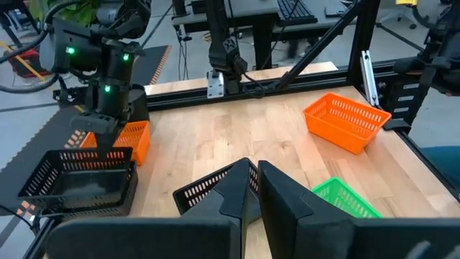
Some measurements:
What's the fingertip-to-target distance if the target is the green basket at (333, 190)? 13.4 inches
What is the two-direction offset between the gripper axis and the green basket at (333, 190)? 6.4 inches right; 6.9 inches down
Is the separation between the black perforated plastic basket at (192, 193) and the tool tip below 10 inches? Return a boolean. False
